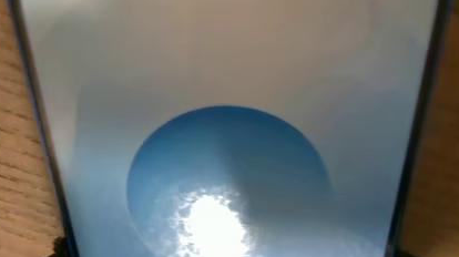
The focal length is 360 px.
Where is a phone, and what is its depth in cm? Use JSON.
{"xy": [230, 60], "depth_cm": 6.7}
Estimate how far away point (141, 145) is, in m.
0.075
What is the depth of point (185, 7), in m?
0.064
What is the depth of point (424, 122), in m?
0.075
